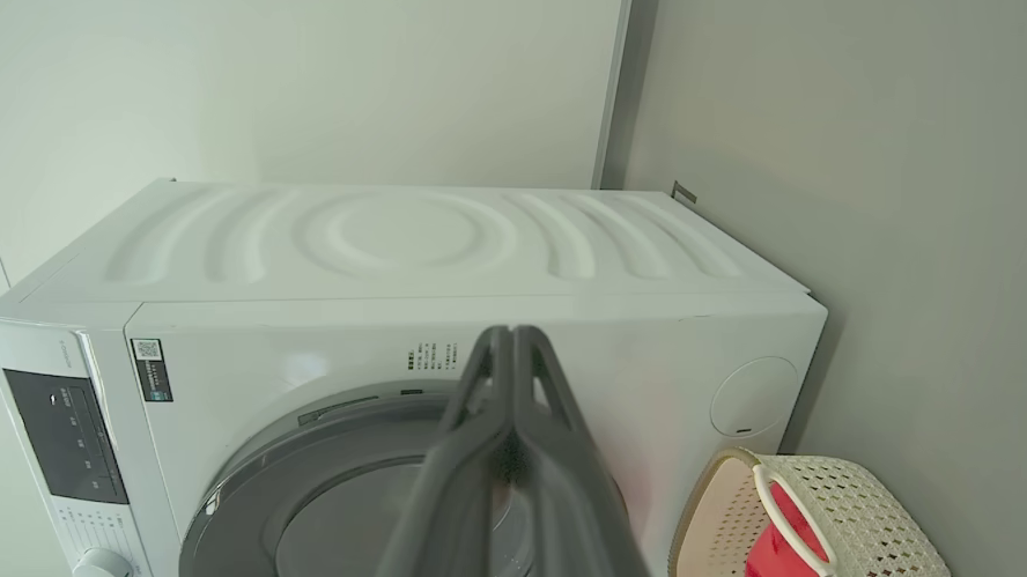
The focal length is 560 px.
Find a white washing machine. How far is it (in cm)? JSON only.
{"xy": [233, 342], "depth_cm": 51.6}
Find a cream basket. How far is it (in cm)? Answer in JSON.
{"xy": [880, 568], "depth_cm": 45.7}
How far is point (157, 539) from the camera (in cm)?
60.3
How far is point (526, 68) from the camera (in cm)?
104.6
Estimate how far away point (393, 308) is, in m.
0.56
